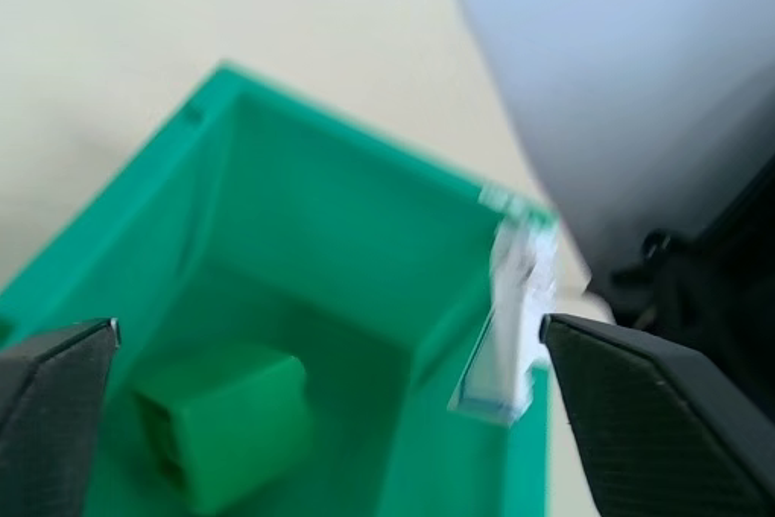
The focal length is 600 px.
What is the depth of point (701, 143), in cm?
79.3
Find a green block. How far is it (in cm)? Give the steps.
Pixel: (227, 418)
Edges: (154, 451), (304, 402)
Size in the image = √((304 − 154)² + (451 − 402)²) = 158 px
Actual size ≈ 5.0 cm
Distance from the camera = focal length × actual size ÷ size in the image = 600 × 5.0 ÷ 158 = 19.0 cm
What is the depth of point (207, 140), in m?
0.197
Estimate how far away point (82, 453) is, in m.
0.087
